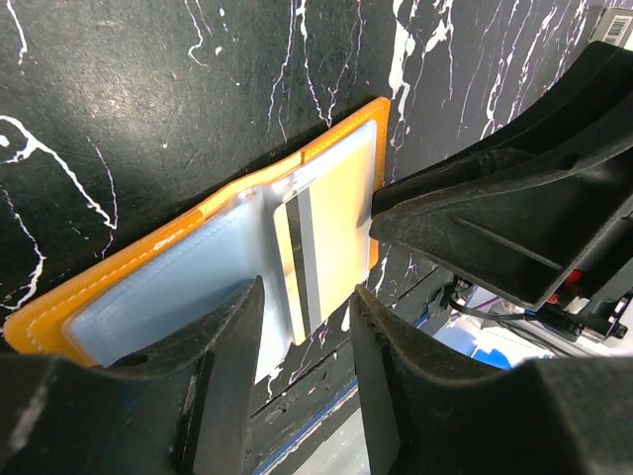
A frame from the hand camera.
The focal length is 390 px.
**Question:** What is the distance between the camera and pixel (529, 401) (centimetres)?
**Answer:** ~3.2 centimetres

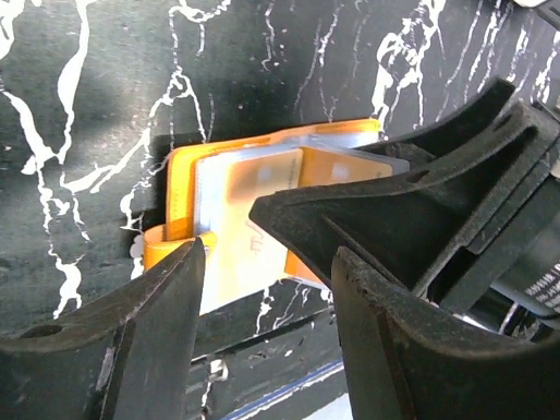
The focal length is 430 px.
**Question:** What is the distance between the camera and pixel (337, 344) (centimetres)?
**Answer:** ~39.8 centimetres

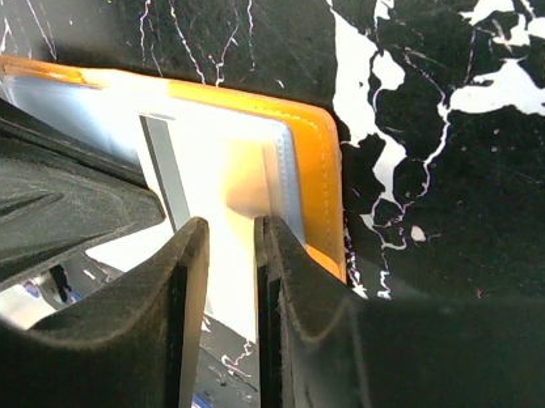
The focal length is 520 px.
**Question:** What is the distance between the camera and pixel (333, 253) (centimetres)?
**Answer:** ~14.7 centimetres

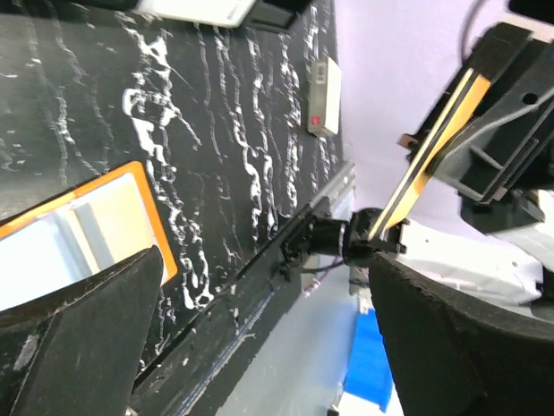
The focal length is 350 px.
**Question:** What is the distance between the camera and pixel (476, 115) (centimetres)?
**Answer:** ~21.7 centimetres

